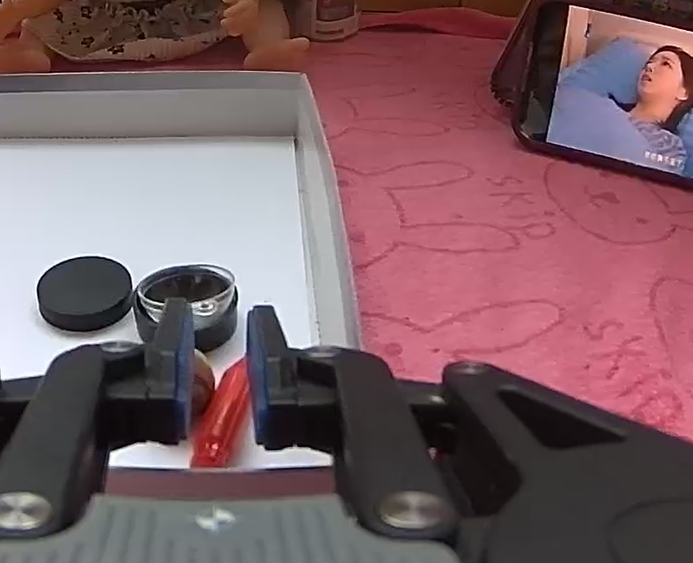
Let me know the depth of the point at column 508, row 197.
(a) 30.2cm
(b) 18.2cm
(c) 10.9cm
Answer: (a) 30.2cm
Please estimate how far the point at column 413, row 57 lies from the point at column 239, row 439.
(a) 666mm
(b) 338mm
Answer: (b) 338mm
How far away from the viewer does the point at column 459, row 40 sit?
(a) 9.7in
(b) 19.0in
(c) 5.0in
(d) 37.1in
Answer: (b) 19.0in
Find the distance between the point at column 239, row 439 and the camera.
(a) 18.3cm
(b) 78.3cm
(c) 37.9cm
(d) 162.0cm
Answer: (a) 18.3cm
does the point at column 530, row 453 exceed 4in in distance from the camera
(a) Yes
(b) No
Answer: (b) No
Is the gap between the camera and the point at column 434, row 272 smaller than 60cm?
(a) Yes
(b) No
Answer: (a) Yes
